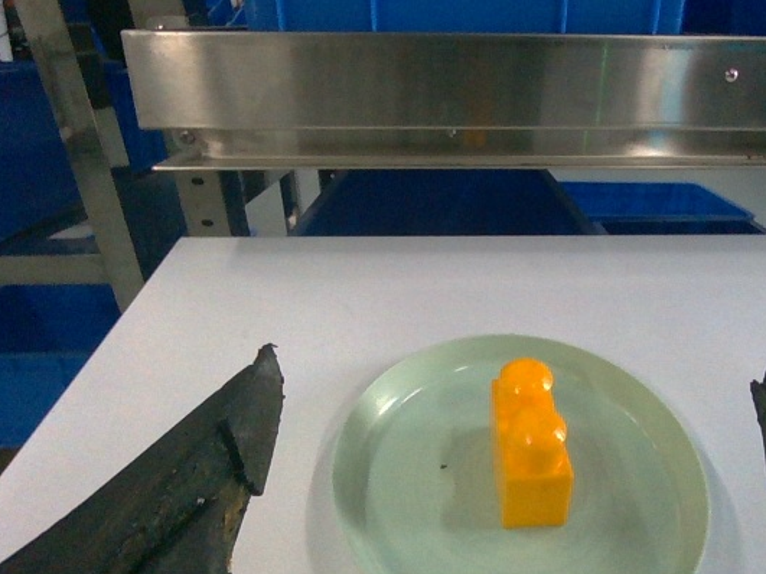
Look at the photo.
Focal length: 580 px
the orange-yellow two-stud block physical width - 0.04 m.
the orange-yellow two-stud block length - 0.08 m.
